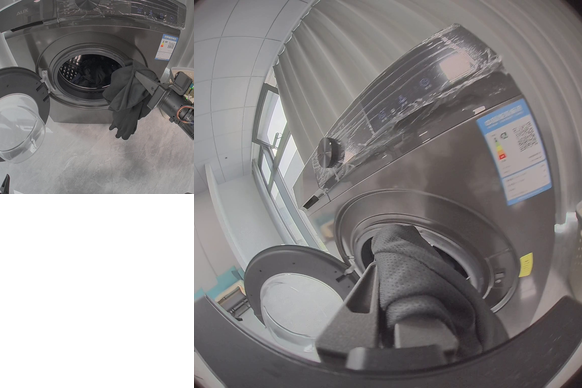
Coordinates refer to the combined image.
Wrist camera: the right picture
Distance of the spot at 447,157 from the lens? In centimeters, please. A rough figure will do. 15
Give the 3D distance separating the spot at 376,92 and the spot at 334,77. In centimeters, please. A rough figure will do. 95
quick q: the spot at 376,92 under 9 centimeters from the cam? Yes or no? No.
